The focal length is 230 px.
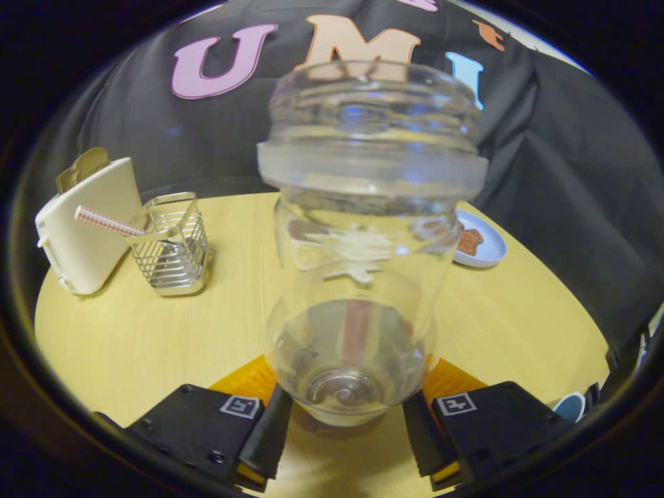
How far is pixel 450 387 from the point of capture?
0.247 feet

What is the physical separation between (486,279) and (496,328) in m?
0.12

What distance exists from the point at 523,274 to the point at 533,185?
2.288 ft

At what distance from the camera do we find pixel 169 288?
211 millimetres

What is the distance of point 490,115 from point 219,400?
1061mm

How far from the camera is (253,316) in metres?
0.22

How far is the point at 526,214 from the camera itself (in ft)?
2.35

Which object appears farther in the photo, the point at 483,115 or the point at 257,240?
the point at 483,115

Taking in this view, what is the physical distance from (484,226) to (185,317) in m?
0.55

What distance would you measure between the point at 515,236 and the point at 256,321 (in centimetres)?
109.0

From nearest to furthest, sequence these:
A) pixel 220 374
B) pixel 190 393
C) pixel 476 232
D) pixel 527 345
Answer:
pixel 190 393
pixel 220 374
pixel 527 345
pixel 476 232

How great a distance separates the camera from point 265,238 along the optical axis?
337 millimetres

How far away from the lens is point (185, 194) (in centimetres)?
23.0

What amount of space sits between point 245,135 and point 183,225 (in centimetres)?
44.6

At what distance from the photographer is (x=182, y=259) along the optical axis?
208mm

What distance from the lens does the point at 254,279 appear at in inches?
10.56

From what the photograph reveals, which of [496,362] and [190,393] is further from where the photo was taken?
[496,362]

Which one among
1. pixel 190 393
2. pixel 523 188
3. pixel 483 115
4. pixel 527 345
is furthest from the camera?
pixel 523 188

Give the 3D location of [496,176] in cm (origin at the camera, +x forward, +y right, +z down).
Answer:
(74.3, 69.7, -37.2)

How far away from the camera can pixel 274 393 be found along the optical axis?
0.08 metres

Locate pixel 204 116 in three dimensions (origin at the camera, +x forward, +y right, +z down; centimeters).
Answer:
(41.8, -34.1, -39.6)

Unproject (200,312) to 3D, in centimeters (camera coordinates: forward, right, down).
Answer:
(21.3, -14.9, 7.9)

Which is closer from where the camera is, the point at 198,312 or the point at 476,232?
the point at 198,312
